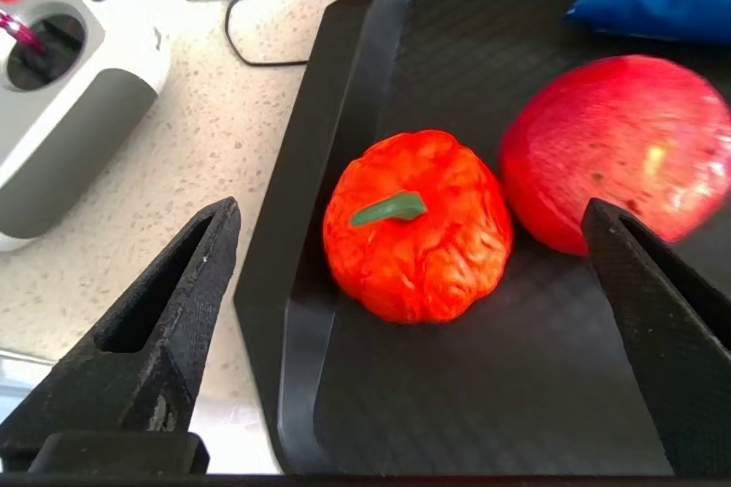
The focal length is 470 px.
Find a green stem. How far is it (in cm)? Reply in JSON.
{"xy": [400, 206], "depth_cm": 18.4}
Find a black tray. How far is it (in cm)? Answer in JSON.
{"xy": [475, 391], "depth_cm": 21.2}
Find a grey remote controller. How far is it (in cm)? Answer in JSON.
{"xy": [1, 93], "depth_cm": 25.6}
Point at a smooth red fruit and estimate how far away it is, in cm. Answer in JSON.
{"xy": [621, 148], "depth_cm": 18.1}
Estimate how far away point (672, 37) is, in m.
0.266
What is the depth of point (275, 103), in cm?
31.1
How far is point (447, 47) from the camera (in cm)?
29.4
